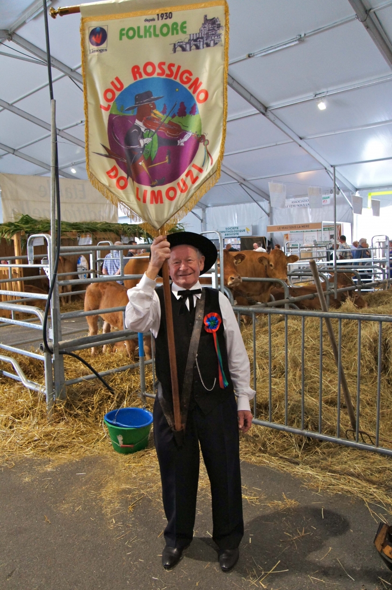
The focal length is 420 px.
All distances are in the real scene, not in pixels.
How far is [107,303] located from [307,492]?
3.52 m

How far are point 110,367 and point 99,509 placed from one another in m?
2.52

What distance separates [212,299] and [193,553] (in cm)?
141

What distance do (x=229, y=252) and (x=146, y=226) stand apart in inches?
198

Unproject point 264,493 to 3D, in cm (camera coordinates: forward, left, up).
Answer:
(289, -47, -135)

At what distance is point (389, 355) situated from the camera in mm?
4414

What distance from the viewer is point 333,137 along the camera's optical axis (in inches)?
633

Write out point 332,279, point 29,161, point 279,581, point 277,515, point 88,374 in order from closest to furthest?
point 279,581, point 277,515, point 88,374, point 332,279, point 29,161

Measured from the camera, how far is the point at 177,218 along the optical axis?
222 centimetres

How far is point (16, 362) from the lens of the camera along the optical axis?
14.6 ft

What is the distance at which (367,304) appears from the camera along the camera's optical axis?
7.04 m

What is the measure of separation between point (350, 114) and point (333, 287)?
9.22 meters

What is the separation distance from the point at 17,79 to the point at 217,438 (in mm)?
14321

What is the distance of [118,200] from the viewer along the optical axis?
2236 millimetres

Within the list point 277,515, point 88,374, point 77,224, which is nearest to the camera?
point 277,515

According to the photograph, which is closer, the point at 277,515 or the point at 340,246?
the point at 277,515

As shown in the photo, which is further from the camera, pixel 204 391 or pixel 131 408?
pixel 131 408

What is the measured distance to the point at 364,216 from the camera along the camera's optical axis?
2161cm

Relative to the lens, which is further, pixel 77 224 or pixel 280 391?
pixel 77 224

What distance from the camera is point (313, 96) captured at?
524 inches

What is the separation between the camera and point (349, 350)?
15.9 feet

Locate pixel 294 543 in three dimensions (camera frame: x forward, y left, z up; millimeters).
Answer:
(2391, -556, -1402)

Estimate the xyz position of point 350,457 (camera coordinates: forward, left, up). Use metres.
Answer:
(3.23, -1.18, -1.24)
